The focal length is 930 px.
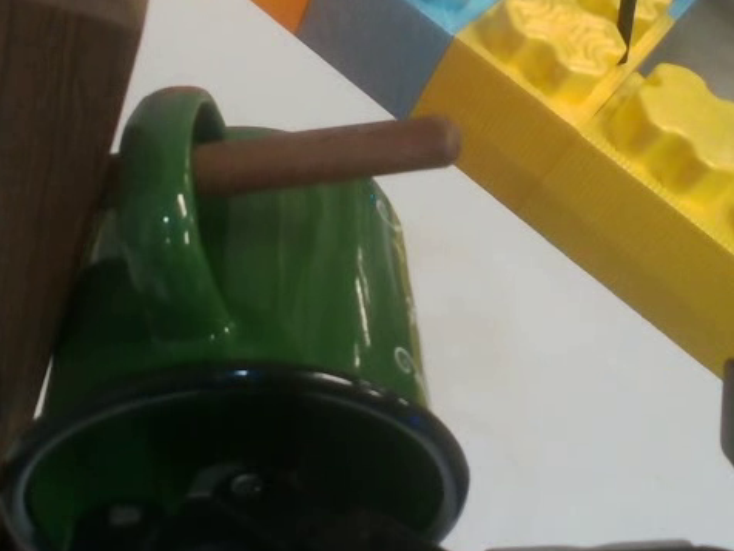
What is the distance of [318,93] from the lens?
0.62 m

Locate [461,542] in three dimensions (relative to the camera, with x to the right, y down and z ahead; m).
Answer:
(0.046, 0.131, 0.467)

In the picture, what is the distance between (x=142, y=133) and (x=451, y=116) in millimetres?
827

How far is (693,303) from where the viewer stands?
36.48 inches

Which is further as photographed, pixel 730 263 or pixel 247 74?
pixel 730 263

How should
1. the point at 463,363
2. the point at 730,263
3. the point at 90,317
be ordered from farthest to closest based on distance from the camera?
the point at 730,263 > the point at 463,363 > the point at 90,317

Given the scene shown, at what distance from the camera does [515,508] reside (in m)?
0.49

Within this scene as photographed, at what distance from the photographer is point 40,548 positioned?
0.626 ft

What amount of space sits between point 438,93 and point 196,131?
81.3 cm

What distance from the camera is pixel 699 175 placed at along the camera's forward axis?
2.884 feet

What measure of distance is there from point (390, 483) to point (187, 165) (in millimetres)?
78

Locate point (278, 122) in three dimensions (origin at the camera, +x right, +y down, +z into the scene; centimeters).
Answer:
(-5.6, -9.7, 58.5)

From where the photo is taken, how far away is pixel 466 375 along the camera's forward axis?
52.7 centimetres

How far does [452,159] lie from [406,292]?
0.05 m

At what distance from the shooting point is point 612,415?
1.809 ft

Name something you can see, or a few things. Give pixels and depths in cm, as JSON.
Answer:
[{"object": "green mug", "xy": [269, 338], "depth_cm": 16.7}, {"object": "wooden mug tree", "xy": [22, 181], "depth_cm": 15.1}]

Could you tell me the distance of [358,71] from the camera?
992 mm

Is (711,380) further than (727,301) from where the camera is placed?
No
